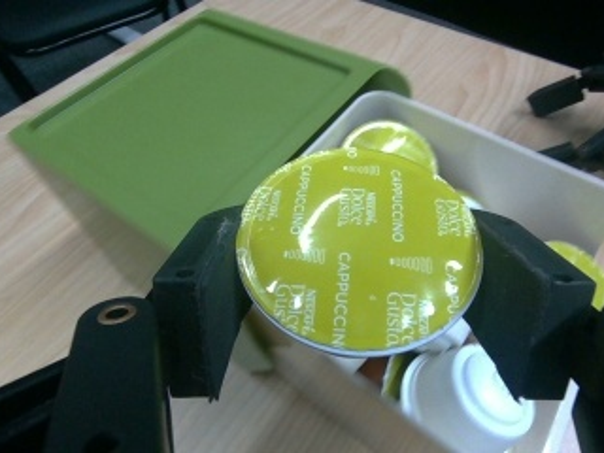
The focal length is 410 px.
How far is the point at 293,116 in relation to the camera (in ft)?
0.62

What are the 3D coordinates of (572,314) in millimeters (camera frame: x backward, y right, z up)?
(-71, 48, -16)

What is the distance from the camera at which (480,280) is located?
0.09 m

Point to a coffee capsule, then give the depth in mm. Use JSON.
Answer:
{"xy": [359, 248], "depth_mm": 91}

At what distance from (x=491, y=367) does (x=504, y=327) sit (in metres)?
0.09

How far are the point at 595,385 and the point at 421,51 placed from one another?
432 mm

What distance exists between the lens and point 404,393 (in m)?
0.18

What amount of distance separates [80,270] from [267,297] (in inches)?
10.19

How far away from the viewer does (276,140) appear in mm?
181

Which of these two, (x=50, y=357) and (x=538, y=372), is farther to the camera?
(x=50, y=357)

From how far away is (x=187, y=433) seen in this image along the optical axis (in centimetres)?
23.0

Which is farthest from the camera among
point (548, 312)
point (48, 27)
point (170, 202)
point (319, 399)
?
point (48, 27)

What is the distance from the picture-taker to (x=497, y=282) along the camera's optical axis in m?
0.09

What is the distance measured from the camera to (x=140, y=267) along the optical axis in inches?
8.28

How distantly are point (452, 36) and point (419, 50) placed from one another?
0.153 ft

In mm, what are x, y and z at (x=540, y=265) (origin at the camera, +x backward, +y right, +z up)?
(-75, 45, -7)

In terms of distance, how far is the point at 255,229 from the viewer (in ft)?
0.31
